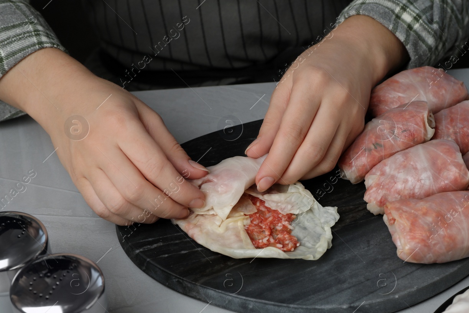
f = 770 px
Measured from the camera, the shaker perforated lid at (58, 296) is 50.3 cm away.
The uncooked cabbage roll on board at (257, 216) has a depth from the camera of 68.2 cm.
